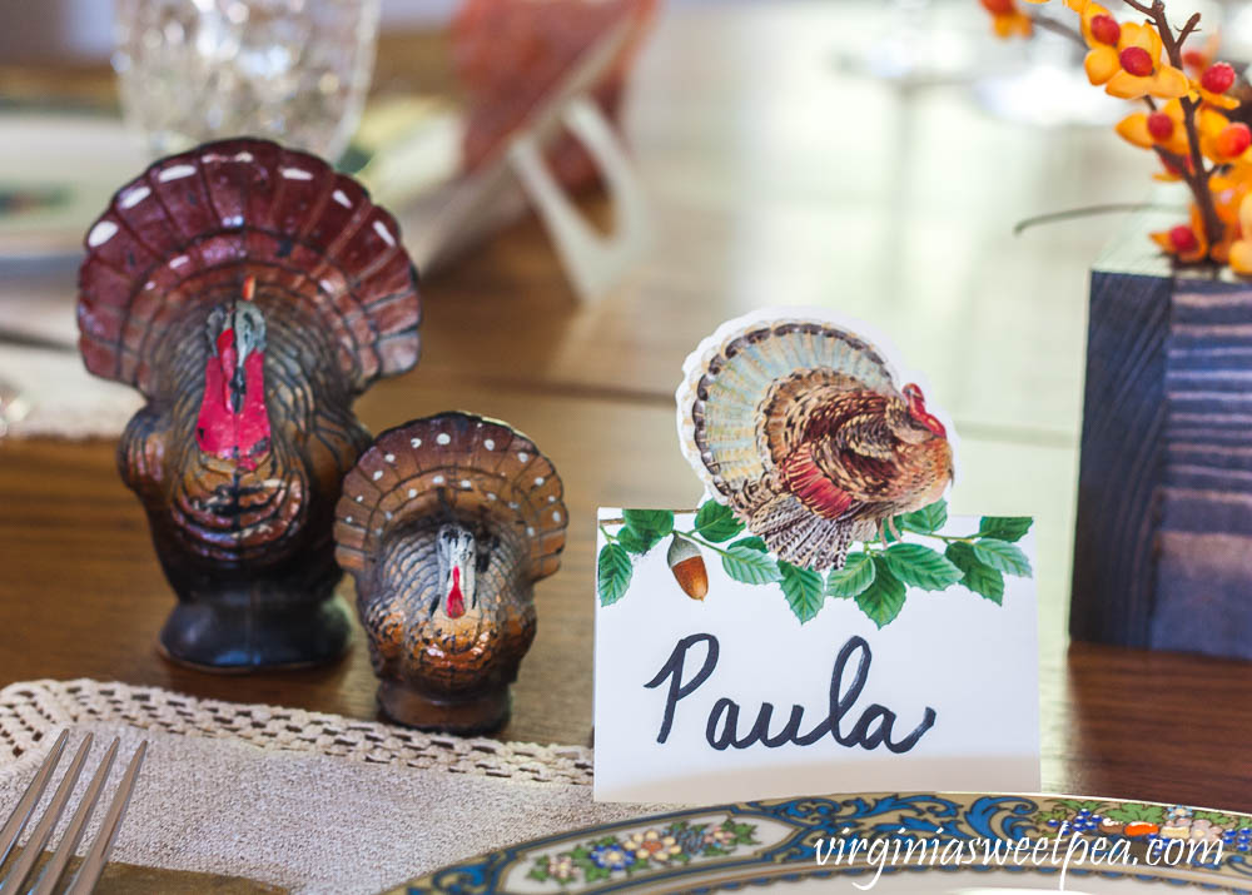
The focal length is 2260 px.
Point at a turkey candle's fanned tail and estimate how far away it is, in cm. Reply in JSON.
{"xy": [238, 242], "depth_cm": 47.7}
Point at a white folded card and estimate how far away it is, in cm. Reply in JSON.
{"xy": [813, 591], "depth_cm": 44.4}
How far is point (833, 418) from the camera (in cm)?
44.4
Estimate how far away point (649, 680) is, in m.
0.439
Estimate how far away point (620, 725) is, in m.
0.438
